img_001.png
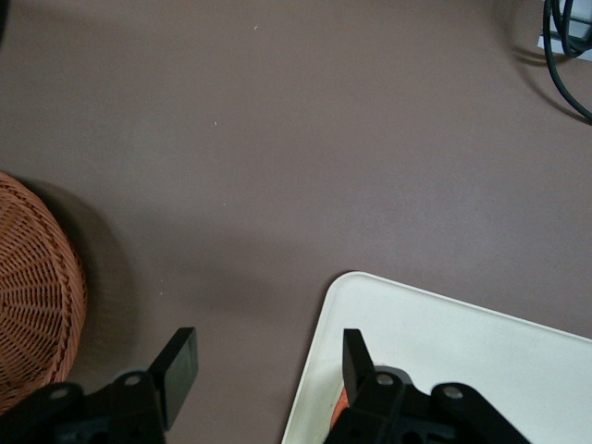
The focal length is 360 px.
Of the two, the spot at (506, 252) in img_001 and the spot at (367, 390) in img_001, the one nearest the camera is the spot at (367, 390) in img_001.
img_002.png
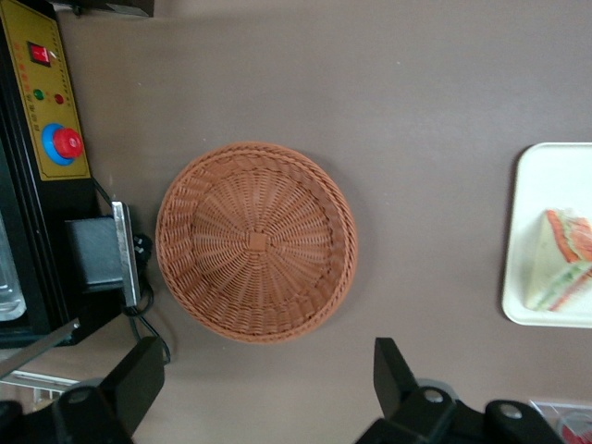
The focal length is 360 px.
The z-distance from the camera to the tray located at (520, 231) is 51.6 cm.
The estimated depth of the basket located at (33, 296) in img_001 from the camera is 38.6 cm.
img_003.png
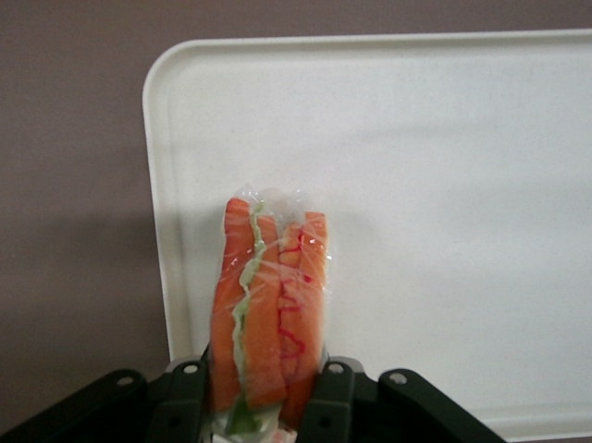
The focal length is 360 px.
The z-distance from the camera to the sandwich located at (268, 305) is 11.6 cm.
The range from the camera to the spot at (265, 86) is 21.3 cm.
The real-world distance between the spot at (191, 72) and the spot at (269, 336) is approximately 16.8 cm.
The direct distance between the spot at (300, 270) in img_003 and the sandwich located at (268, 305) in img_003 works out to 1.8 cm.
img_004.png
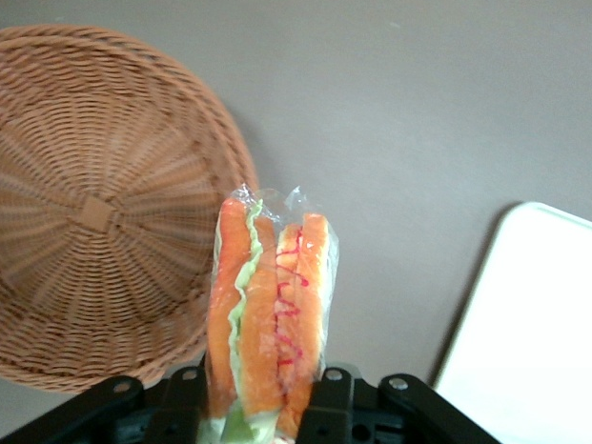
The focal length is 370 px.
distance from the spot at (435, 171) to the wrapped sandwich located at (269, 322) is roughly 30.4 cm
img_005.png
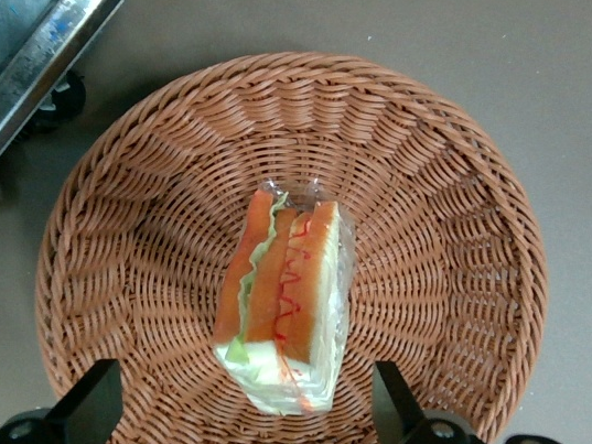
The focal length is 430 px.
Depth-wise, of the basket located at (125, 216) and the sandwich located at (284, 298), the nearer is the sandwich.
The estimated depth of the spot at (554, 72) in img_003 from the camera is 22.2 cm.
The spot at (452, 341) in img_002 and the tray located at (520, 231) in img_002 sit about 19.5 cm from each other.
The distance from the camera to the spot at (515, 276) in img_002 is 52.8 cm.
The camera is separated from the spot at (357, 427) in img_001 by 8.5 cm.
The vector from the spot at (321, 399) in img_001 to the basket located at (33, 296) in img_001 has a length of 33.2 cm.
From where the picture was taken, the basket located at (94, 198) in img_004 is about 32.6 cm away.
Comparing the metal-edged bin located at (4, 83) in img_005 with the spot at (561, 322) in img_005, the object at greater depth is the spot at (561, 322) in img_005.
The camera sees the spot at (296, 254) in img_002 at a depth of 54.5 cm.
